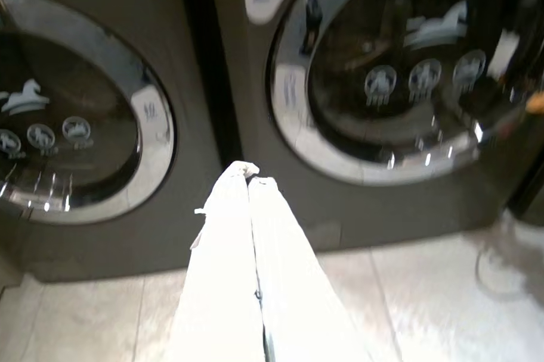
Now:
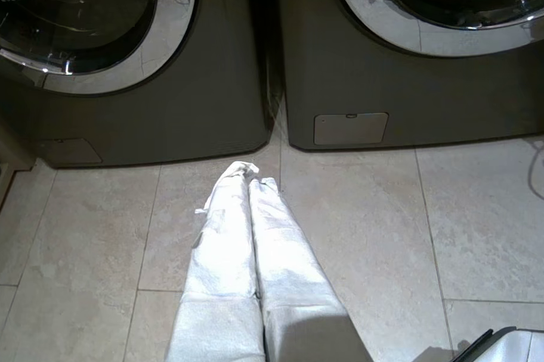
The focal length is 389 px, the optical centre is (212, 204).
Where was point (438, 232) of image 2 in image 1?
[398, 326]
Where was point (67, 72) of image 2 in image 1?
[66, 206]
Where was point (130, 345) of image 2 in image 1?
out of view
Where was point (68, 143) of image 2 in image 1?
[58, 262]
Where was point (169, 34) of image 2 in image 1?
[152, 176]
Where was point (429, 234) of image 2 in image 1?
[391, 328]
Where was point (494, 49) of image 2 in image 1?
[415, 175]
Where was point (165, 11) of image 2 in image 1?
[149, 158]
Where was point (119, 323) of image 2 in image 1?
out of view
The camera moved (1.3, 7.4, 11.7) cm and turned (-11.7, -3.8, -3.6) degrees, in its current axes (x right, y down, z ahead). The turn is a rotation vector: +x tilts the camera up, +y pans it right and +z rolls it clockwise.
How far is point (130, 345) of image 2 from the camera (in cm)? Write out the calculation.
In image 1: out of view, so can't triangulate
Estimated depth ≈ 89.1 cm
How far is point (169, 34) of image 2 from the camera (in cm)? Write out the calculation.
In image 1: (152, 176)
Lens distortion: small
Without the rotation = (152, 176) rotated by (11.7, 3.8, 3.6) degrees = (181, 91)
Disparity in y = 91 − 34 = 57 px
Pixels from centre = 91 − 204 = -113 px
Depth = (focal length × move down − pixels from centre × move ahead) ÷ disparity = (389 × 7.4 − (-113) × 11.7) ÷ 57 = (2878.6 − (-1322.1)) ÷ 57 = 4200.7 ÷ 57 = 73.7 cm
